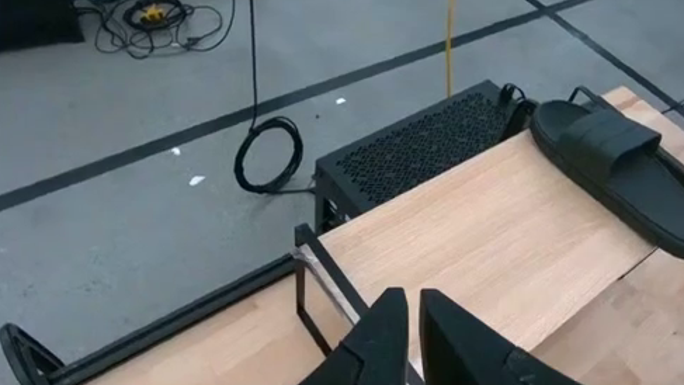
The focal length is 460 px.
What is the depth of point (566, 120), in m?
0.524
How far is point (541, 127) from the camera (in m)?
0.522
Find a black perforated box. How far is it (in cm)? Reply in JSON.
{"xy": [398, 158], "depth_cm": 108.7}
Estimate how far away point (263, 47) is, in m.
2.215
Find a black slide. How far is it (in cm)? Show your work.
Position in the image: (599, 145)
Edge pixels: (604, 206), (661, 136)
Size in the image = sqrt((661 - 604)^2 + (206 - 136)^2) = 90 px
True size: about 10.1 cm
Depth = focal length * true size / size in the image = 460 * 10.1 / 90 = 51.6 cm
